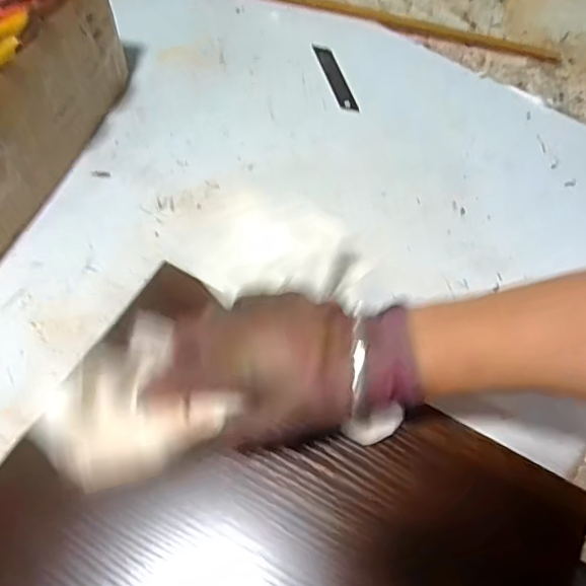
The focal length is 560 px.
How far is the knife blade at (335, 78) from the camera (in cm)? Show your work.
Opposite edges: (319, 46), (350, 111)
Actual size ≈ 7.1 cm
Apparent size = √((350 - 319)² + (111 - 46)²) = 72 px
Depth = focal length · actual size / apparent size = 560 · 7.1 / 72 = 55.2 cm
